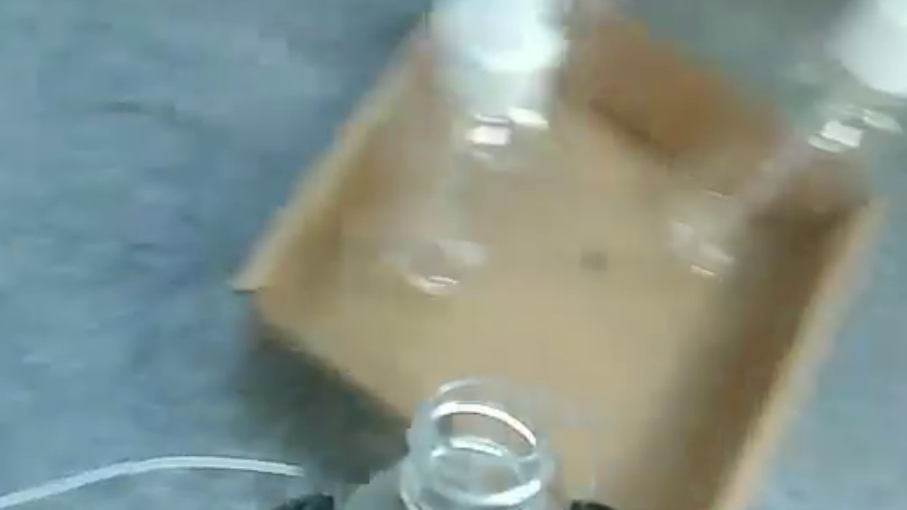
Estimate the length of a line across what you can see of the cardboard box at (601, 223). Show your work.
Physical size ≈ 12.1 cm
Edge pixels: (504, 378), (698, 70)
Size in pixels = √((698 - 504)² + (378 - 70)²) = 364 px
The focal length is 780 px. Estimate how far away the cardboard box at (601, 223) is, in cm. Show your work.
Distance = focal length · physical size / size in pixels = 780 · 12.1 / 364 = 25.9 cm
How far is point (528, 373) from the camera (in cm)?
26.7
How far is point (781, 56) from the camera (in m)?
0.323
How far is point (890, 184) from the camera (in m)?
0.317
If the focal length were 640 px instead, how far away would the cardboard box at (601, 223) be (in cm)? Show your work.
Distance = focal length · physical size / size in pixels = 640 · 12.1 / 364 = 21.3 cm
